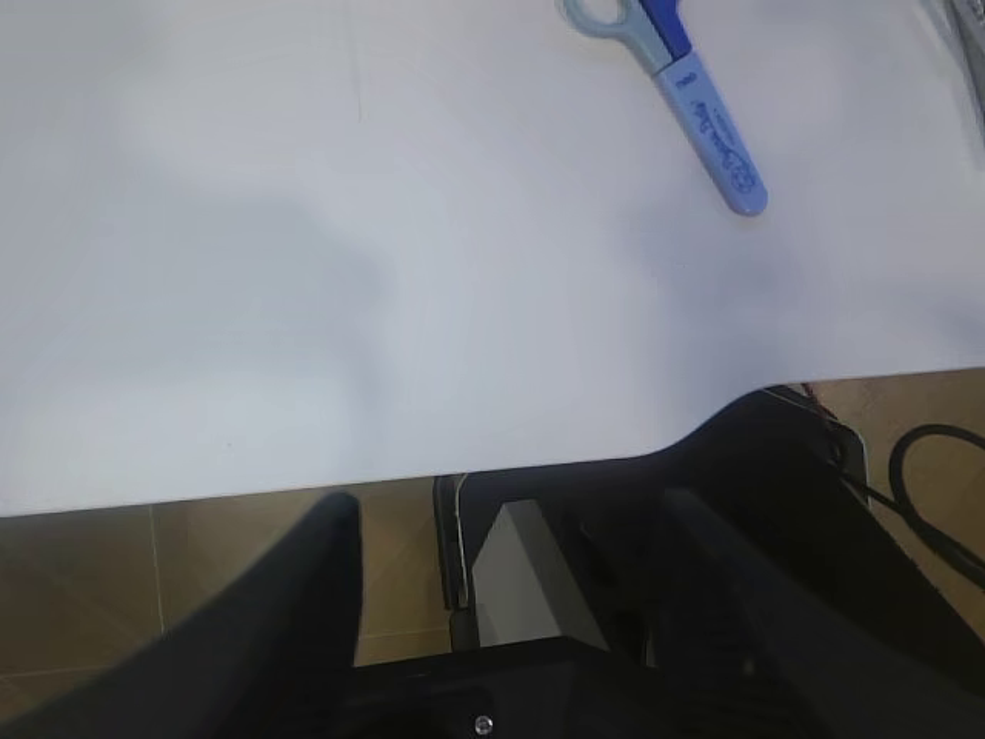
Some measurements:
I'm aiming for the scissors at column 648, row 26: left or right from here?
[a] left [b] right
b
